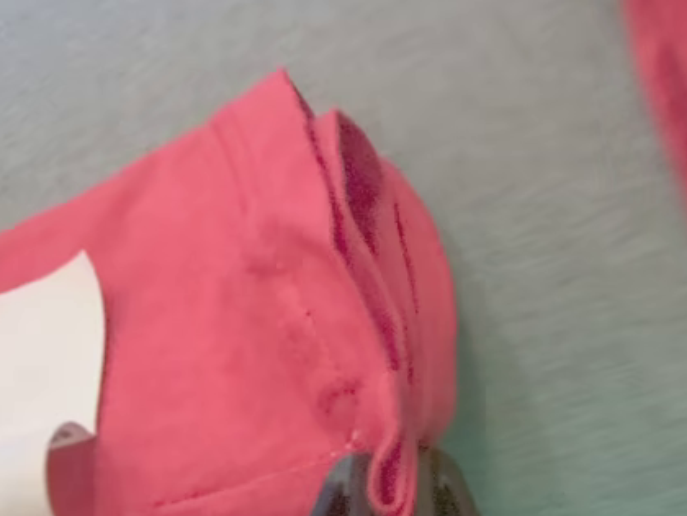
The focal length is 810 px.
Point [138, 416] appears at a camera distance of 5 in.
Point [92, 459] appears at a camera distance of 5 in.
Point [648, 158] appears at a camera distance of 6 in.
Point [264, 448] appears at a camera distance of 4 in.
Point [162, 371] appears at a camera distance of 5 in.
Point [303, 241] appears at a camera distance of 5 in.
